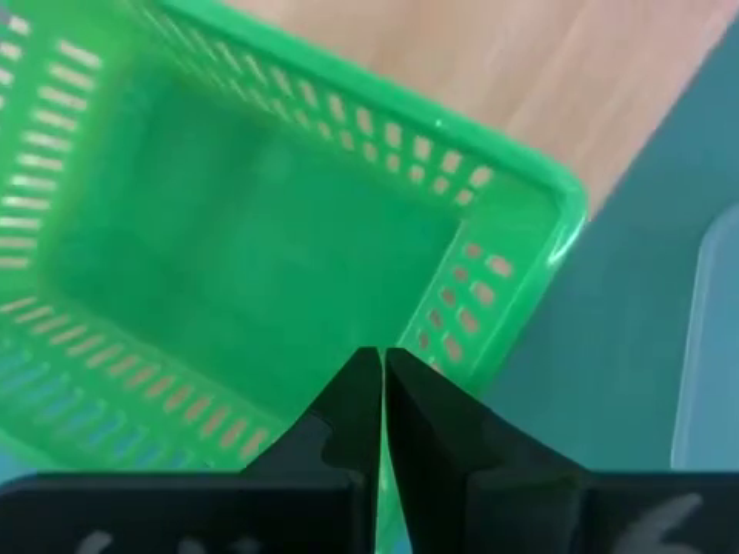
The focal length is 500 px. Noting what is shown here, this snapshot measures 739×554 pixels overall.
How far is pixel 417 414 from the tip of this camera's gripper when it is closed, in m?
0.034

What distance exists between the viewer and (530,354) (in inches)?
7.83

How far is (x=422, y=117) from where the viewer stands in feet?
0.307

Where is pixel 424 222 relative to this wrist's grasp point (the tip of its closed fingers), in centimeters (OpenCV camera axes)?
(1.4, -3.7, 4.9)

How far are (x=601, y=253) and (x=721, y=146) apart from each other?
54 mm

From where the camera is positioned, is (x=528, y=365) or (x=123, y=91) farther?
(x=528, y=365)

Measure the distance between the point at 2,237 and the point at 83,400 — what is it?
66 millimetres

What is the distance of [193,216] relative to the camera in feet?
0.551

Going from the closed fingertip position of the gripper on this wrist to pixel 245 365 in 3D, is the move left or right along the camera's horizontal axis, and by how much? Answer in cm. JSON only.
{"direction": "left", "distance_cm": 4.6}

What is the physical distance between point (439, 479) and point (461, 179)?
8.0 cm

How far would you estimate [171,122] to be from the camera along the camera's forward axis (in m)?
0.165

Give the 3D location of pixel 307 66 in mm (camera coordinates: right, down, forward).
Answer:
(-12, -40, 95)

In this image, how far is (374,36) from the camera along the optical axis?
0.158 meters

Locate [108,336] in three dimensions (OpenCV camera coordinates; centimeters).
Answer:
(-9.3, 2.1, 17.1)

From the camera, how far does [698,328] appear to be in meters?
0.191

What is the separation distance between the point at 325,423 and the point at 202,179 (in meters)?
0.122

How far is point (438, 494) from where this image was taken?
2.70 inches

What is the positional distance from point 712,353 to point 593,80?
0.115 m

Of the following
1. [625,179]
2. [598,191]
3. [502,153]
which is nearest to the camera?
[502,153]

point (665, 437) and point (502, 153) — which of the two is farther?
point (665, 437)

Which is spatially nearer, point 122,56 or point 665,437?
point 122,56

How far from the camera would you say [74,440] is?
0.127 meters

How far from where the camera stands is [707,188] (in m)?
0.186

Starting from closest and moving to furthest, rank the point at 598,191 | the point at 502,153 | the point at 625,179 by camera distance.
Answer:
the point at 502,153, the point at 598,191, the point at 625,179

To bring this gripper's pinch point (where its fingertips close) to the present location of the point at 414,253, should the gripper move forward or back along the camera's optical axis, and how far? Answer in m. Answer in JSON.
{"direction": "forward", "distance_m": 0.050}

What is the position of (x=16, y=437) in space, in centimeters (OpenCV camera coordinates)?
(-8.9, 4.0, 11.8)
